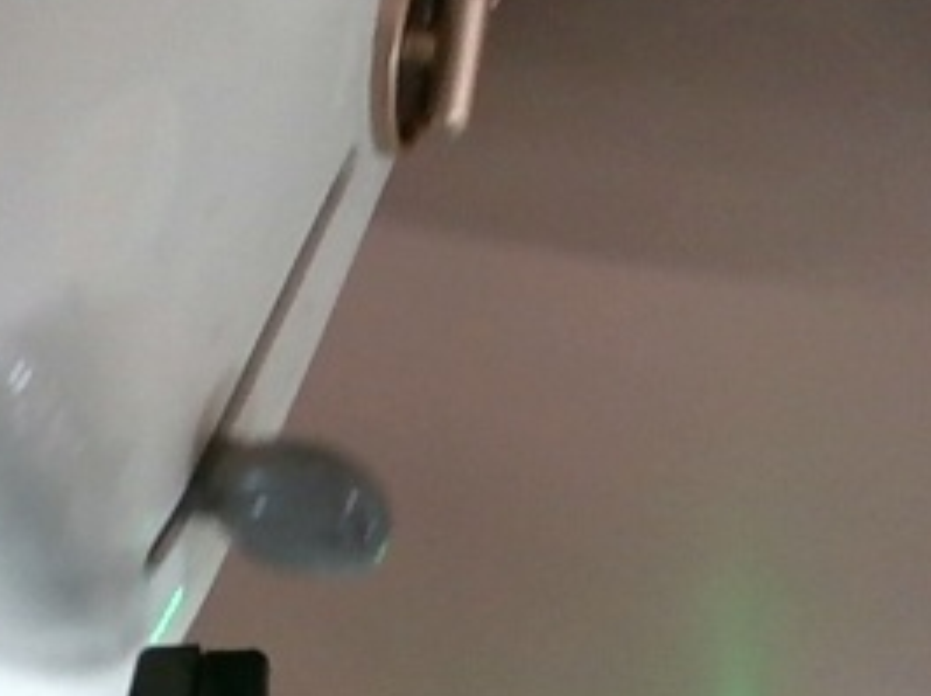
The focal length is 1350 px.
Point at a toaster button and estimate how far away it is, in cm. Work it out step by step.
Pixel: (299, 512)
Edges: (203, 459), (387, 552)
Size in the image = √((387 - 203)² + (552 - 459)²) = 206 px
Physical size ≈ 2.7 cm
Distance from the camera = focal length · physical size / size in the image = 1350 · 2.7 / 206 = 17.7 cm
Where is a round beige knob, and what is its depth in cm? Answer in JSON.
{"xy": [432, 47], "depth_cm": 23.3}
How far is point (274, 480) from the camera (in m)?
0.169
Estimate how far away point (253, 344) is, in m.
0.188
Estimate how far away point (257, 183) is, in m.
0.182
